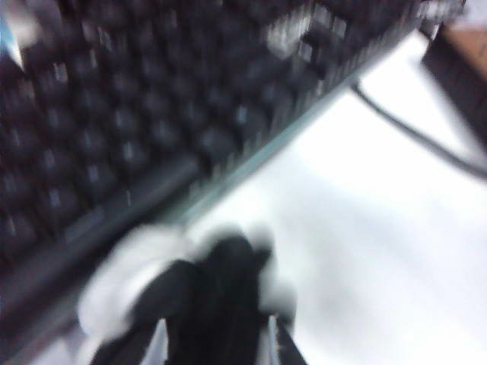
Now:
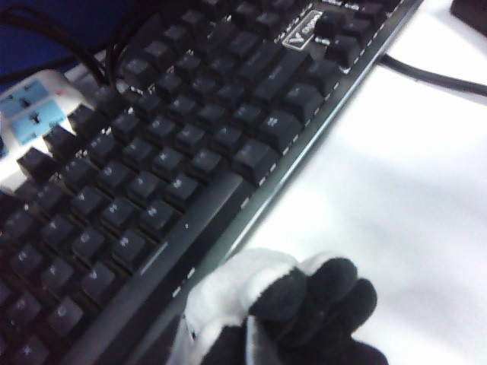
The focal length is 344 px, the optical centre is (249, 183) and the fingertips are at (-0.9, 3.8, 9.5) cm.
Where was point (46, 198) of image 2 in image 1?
out of view
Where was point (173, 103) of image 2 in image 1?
[142, 61]
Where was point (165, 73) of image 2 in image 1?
[140, 25]
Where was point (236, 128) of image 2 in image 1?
[203, 107]
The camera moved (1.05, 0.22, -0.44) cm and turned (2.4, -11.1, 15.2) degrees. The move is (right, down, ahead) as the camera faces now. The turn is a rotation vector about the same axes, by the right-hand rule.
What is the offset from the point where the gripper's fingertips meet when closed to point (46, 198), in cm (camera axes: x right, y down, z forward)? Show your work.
Same point in image 1: out of view, so can't triangulate
Depth by eye ≈ 18.1 cm
Right of the camera = (x − centre x) × depth ÷ focal length = (46 − 249) × 18.1 ÷ 344 = -10.7 cm
Down from the camera = (y − centre y) × depth ÷ focal length = (198 − 183) × 18.1 ÷ 344 = 0.8 cm
Offset = (right, down, depth) − fingertips = (-10.7, 0.8, 18.1) − (-0.9, 3.8, 9.5) = (-9.8, -3.0, 8.6) cm
Between the fingers? no
